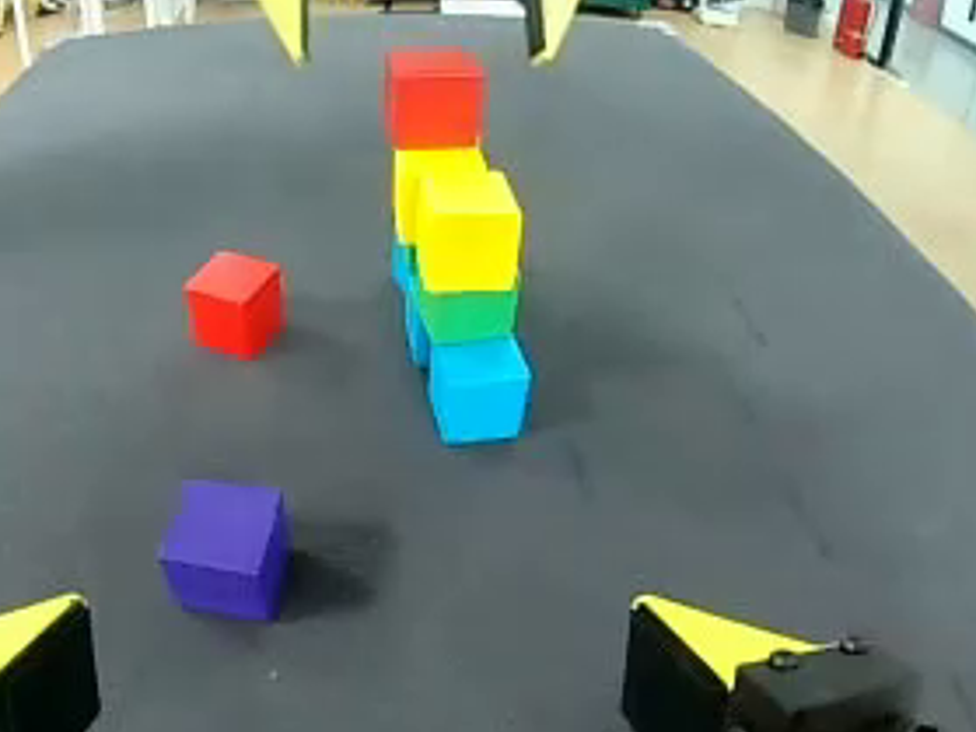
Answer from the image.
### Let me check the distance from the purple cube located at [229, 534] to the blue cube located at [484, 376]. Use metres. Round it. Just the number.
0.10

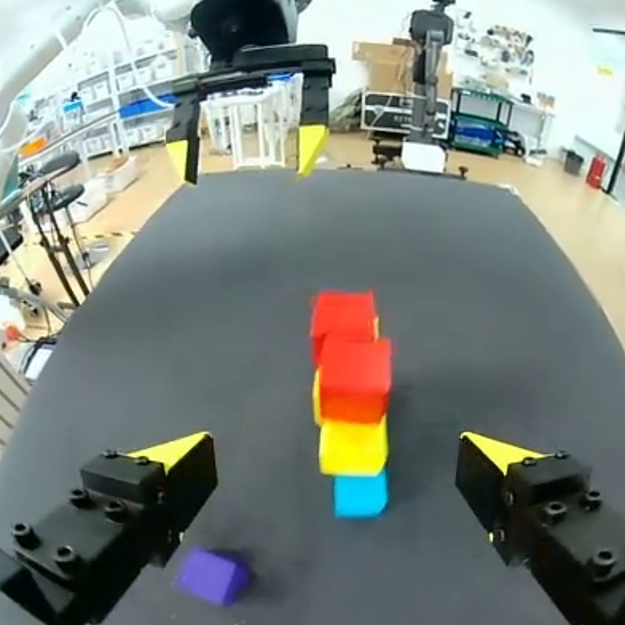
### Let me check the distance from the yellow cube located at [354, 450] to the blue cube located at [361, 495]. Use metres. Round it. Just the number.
0.06

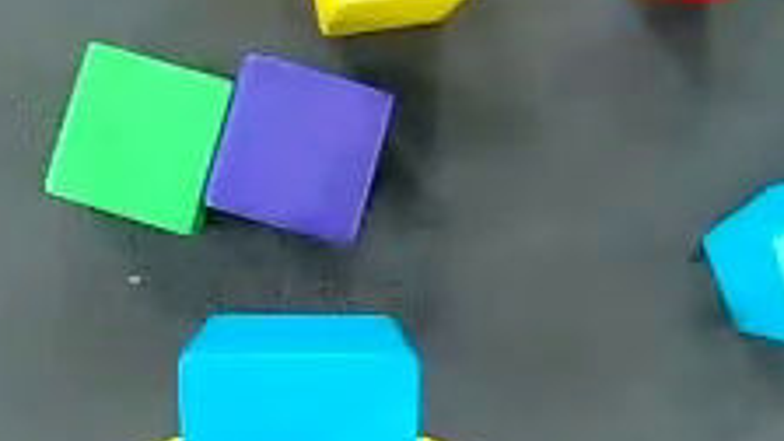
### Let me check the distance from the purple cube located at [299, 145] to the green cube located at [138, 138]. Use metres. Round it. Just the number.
0.03

